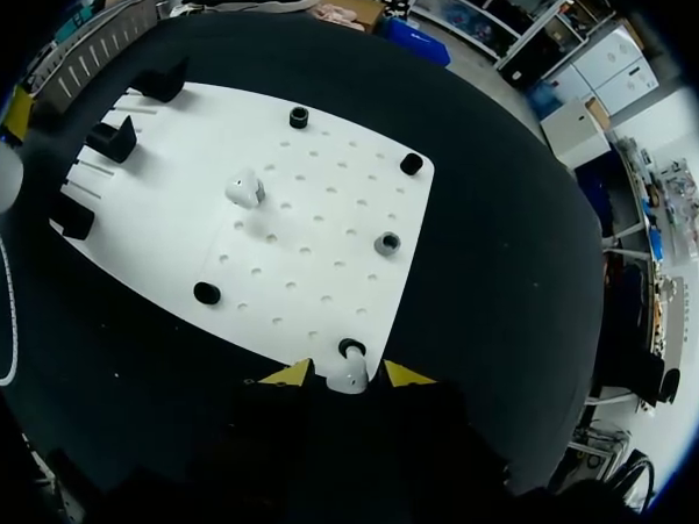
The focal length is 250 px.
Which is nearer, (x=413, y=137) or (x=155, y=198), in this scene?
(x=155, y=198)

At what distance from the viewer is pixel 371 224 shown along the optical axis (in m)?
0.14

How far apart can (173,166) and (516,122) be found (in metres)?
0.38

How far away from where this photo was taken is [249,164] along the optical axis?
0.433 feet

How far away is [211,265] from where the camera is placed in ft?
0.39

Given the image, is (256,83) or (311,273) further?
(256,83)

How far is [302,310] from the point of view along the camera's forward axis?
4.93 inches

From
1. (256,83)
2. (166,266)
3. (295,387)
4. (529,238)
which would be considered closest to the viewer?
(295,387)

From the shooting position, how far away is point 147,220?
4.39 inches

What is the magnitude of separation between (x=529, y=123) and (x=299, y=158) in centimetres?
258.4

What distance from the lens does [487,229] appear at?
6.83 inches

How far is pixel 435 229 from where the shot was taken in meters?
0.16

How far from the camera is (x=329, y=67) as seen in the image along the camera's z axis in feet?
0.56

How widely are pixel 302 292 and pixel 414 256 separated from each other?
0.240 feet

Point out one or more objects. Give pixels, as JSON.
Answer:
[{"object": "black stands", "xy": [111, 141]}, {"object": "small white earbud", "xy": [346, 380]}]

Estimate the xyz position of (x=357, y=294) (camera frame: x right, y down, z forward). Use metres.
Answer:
(0.004, 0.018, 0.133)

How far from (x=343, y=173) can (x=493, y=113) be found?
9.02 inches

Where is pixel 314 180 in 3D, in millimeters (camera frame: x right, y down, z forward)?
(-21, -49, 139)
